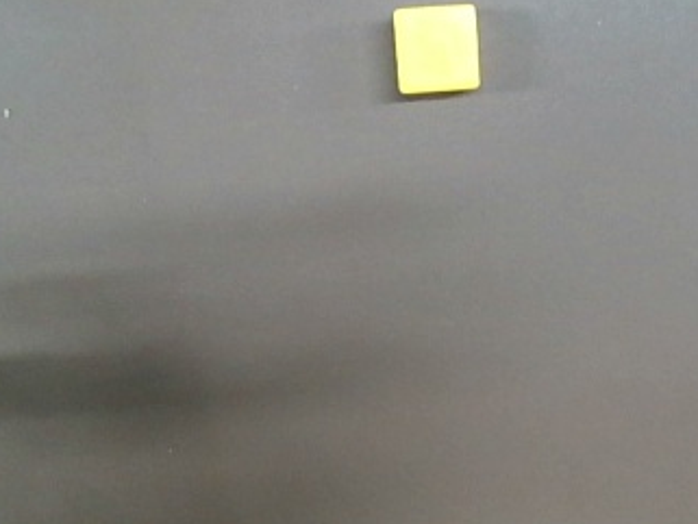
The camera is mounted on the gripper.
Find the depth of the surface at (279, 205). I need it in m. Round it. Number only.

0.60

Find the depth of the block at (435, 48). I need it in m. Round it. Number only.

0.52

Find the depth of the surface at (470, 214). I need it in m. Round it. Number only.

0.58

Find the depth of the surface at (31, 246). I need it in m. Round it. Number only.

0.63

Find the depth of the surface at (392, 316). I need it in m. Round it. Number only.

0.61

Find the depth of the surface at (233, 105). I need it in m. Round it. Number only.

0.58

